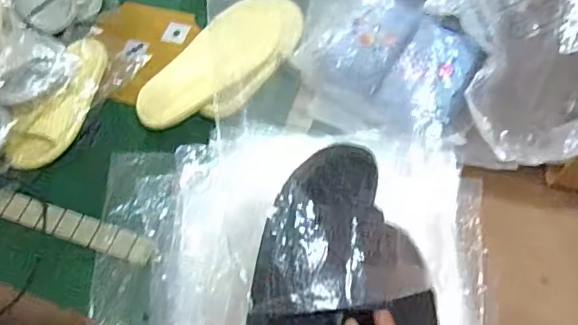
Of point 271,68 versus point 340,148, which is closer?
point 340,148

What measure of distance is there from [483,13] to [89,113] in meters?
0.598

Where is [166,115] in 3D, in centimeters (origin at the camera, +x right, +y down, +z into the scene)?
(-18.9, -7.3, 79.3)

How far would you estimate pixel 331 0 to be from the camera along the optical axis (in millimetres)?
915

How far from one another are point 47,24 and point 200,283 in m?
0.514

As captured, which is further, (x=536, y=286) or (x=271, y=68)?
(x=271, y=68)

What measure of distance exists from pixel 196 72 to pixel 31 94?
0.772 feet

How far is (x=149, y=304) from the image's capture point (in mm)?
639

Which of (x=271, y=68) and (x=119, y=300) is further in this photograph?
(x=271, y=68)

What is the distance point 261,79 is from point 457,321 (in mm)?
436

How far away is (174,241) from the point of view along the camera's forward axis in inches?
25.82

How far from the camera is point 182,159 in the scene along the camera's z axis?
28.03 inches

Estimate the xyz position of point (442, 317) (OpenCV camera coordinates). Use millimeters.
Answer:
(172, 176, 621)

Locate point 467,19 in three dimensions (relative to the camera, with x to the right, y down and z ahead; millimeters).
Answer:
(250, -204, 758)

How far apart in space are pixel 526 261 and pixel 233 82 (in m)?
0.472

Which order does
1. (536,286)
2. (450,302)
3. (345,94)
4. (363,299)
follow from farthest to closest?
(345,94)
(536,286)
(450,302)
(363,299)

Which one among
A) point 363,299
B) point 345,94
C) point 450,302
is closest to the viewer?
point 363,299

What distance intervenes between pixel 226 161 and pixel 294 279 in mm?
294

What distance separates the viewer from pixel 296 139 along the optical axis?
713mm

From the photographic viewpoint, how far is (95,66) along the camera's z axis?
0.807 meters

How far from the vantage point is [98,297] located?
25.99 inches

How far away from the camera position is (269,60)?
0.800m

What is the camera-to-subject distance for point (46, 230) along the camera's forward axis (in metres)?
0.721
